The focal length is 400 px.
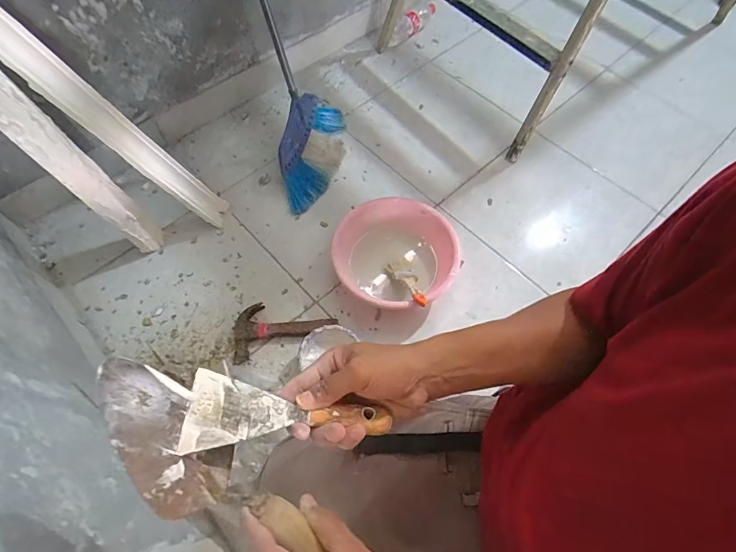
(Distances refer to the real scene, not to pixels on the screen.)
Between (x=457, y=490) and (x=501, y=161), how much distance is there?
88.1 cm

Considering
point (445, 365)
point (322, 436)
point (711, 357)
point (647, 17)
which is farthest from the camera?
point (647, 17)

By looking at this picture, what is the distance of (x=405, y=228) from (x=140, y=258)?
2.063 ft

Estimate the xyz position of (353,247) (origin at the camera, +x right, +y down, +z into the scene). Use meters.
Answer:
(-0.032, -0.062, 0.884)

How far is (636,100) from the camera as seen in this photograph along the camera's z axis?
3.844 feet

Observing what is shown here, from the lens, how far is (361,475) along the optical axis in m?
0.537

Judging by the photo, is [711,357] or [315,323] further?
[315,323]

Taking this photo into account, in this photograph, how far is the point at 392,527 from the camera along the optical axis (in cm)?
48.7

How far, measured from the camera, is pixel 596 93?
47.71 inches

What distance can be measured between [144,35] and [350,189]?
566 millimetres

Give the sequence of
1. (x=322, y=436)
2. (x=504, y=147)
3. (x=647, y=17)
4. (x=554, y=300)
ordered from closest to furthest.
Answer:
(x=322, y=436) < (x=554, y=300) < (x=504, y=147) < (x=647, y=17)

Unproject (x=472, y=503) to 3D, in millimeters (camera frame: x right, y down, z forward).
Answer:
(121, 262, 467)

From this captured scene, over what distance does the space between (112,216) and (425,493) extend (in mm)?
797

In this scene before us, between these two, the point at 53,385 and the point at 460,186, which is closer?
the point at 53,385

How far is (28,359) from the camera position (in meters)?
0.568

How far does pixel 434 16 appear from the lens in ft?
4.838

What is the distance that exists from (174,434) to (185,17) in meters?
0.970

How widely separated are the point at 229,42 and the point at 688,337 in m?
1.165

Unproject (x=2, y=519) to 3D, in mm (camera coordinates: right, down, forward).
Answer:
(-297, 198, 329)

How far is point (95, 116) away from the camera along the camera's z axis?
732 millimetres

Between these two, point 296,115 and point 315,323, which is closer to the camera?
point 315,323

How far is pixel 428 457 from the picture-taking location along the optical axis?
1.662ft

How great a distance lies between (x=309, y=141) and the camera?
3.511ft
